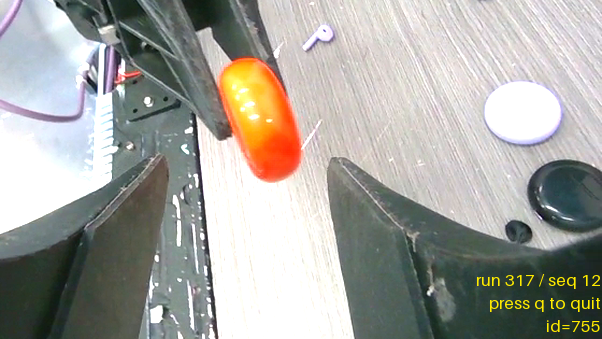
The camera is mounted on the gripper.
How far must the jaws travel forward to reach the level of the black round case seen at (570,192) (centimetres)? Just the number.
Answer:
5.6
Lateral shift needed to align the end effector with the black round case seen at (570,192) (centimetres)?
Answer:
21.2 right
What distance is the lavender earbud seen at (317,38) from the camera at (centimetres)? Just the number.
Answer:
42.9
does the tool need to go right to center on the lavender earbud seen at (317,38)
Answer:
yes
